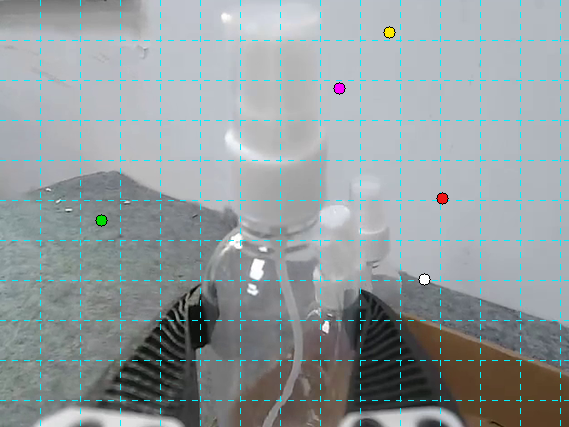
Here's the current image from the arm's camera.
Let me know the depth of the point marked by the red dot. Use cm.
About 33.8 centimeters.
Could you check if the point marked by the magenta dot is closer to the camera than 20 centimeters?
No.
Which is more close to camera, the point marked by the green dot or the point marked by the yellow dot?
The point marked by the yellow dot.
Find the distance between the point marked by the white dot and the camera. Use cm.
About 37.4 centimeters.
